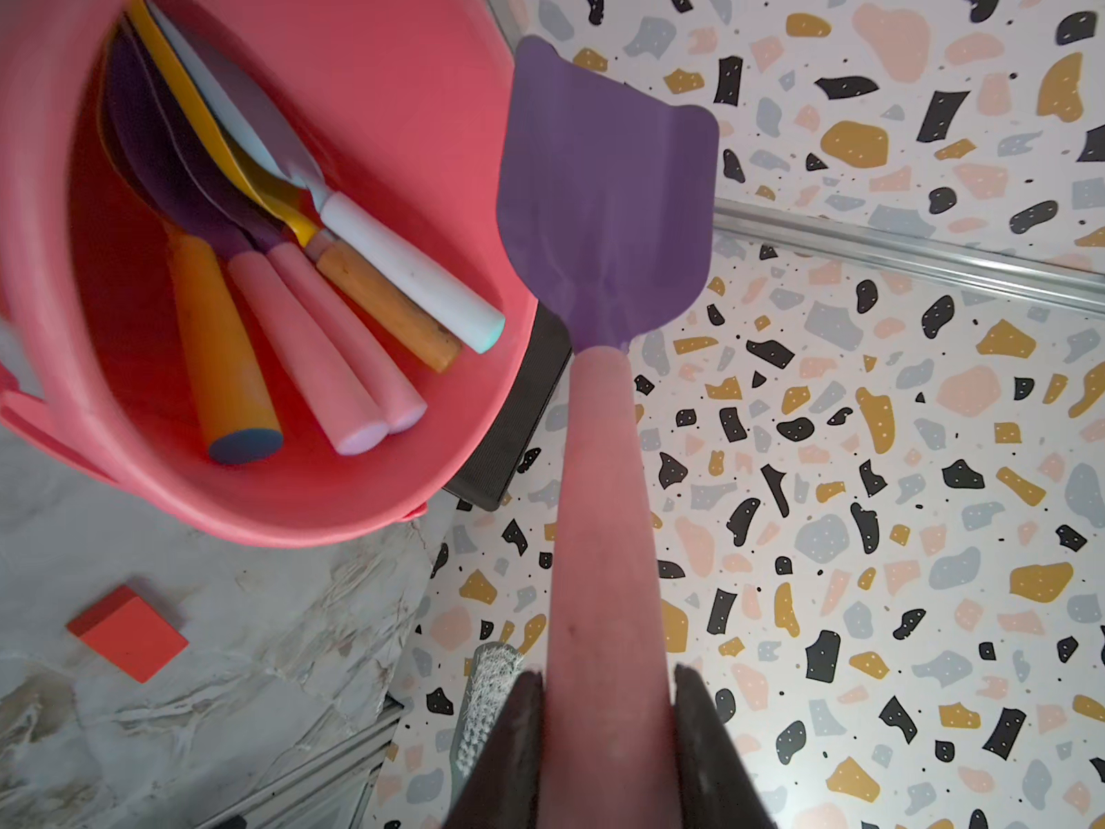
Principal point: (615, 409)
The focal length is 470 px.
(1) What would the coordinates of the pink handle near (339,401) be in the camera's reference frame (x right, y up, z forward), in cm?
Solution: -12.4, 1.3, 21.4
